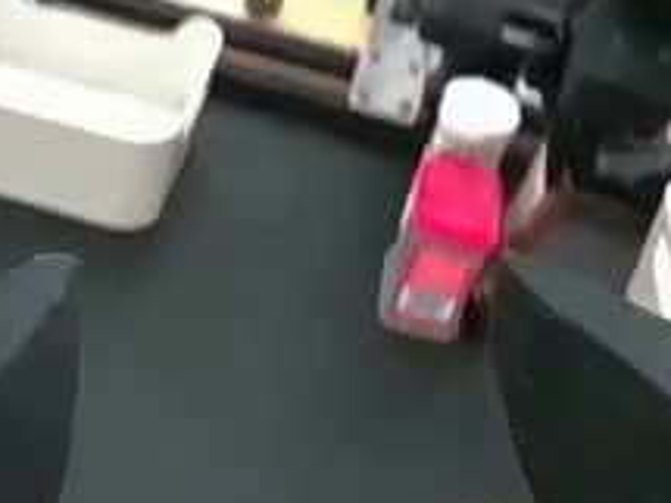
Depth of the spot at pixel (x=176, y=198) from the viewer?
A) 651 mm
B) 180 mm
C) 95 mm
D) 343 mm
A
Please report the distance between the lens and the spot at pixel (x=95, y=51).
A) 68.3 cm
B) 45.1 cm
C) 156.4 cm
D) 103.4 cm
A
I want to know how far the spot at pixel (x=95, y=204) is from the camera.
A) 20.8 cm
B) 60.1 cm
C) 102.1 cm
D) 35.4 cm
B
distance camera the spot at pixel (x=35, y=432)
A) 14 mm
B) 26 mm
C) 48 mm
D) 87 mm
D
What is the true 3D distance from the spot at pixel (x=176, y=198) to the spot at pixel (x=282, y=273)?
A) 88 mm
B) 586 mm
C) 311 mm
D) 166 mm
A
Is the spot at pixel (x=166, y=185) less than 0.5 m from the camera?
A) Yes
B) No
B
